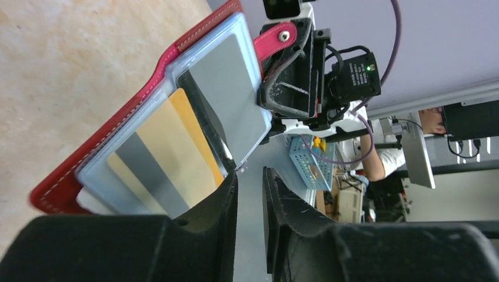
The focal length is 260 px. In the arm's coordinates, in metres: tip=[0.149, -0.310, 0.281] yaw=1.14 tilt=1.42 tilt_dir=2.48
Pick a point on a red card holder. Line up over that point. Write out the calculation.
Red card holder: at (52, 197)
Where the gripper would land: (56, 212)
Error right in the picture: about -0.080 m
Error up in the picture: about -0.023 m (as if seen from straight overhead; perspective puts the point's pixel above the landing spot)
Picture right, in the arm's axes = (cos(yaw), sin(yaw)) = (cos(1.14), sin(1.14)) = (0.418, 0.909)
Picture up, in the arm's axes = (-sin(yaw), cos(yaw)) = (-0.909, 0.418)
Move = error right * picture right + error up * picture up = -0.080 * (0.418, 0.909) + (-0.023) * (-0.909, 0.418) = (-0.013, -0.082) m
Target = tip + move = (0.149, -0.310) + (-0.013, -0.082) = (0.136, -0.392) m
Distance to move = sqrt((-0.013)^2 + (-0.082)^2) = 0.083 m
Lined up already (within 0.02 m)? 0.083 >= 0.02, so no
